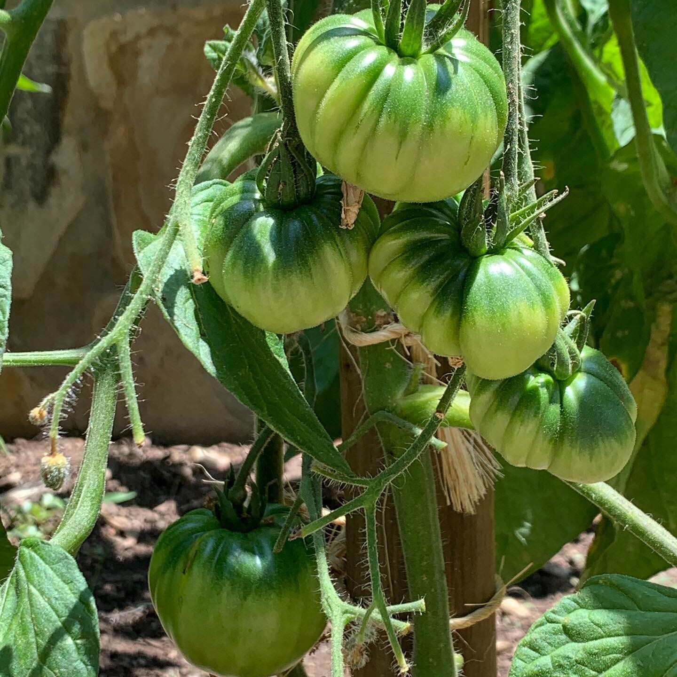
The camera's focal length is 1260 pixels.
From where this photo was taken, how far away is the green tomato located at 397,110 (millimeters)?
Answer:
about 388 mm
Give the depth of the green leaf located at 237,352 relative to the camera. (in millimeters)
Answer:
about 485 mm
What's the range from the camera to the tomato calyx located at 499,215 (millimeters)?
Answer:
about 421 mm
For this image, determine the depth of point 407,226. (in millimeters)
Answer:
about 439 mm
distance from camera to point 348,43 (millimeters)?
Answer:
about 396 mm
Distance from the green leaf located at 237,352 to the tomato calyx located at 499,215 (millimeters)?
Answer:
about 122 mm
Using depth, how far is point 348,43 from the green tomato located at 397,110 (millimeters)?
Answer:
about 28 mm
